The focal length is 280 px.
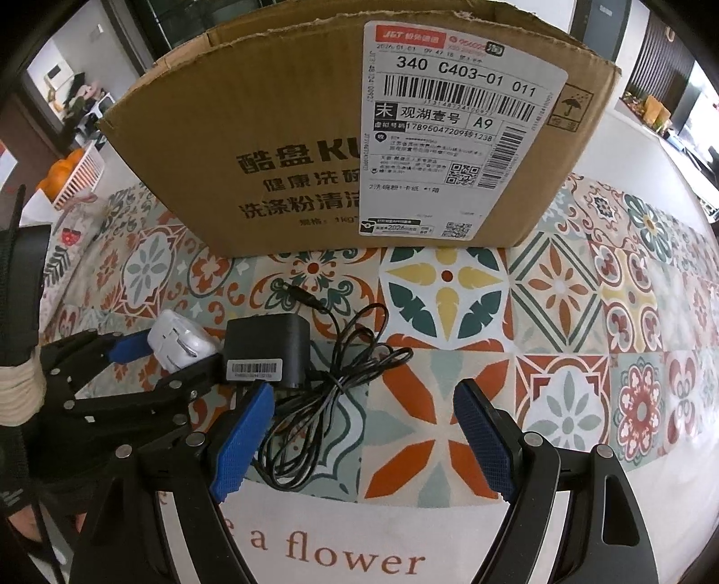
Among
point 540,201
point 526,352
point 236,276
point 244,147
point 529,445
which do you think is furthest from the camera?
point 236,276

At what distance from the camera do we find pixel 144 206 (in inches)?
9.84

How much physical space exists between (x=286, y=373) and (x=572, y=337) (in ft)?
0.624

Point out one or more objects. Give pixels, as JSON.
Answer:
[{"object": "cable", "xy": [314, 404]}]

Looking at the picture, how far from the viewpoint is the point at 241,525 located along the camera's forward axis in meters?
0.135

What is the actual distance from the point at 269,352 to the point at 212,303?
88 millimetres

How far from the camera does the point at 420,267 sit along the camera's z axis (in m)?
0.184

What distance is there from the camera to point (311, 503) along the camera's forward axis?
5.49 inches

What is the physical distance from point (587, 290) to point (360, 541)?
0.242 m

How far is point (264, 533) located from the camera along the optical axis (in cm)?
13.3

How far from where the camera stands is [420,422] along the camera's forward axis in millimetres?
152

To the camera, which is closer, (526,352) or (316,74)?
(316,74)

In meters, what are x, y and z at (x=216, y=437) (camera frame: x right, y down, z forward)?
(-0.045, 0.040, 0.070)

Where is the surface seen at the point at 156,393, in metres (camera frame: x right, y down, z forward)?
(-0.097, 0.039, 0.098)

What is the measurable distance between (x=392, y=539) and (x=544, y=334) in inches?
6.58

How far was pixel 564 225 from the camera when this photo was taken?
0.611 feet

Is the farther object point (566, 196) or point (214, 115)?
point (566, 196)

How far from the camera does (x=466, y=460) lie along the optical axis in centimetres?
14.1
